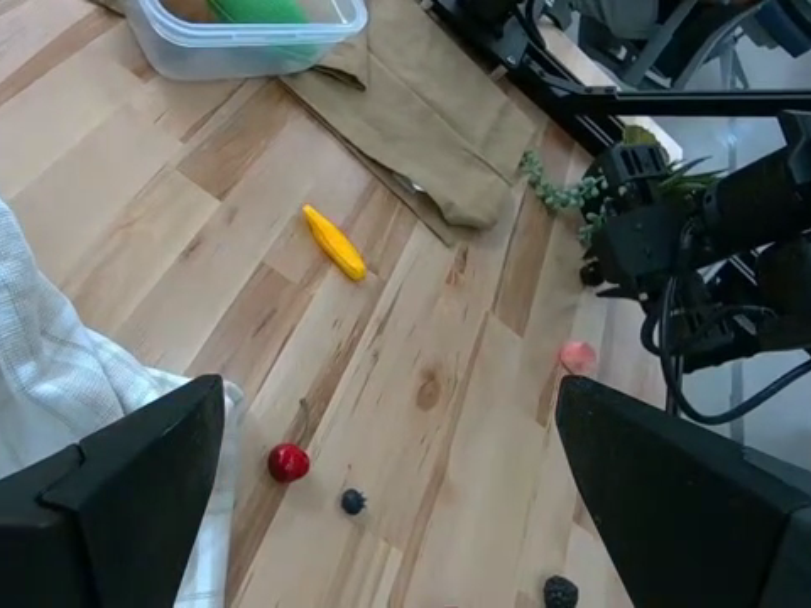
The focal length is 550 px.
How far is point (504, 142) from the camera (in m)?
0.558
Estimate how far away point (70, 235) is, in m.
0.317
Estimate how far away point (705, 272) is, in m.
0.463
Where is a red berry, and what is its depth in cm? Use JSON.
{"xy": [288, 458], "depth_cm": 31.1}
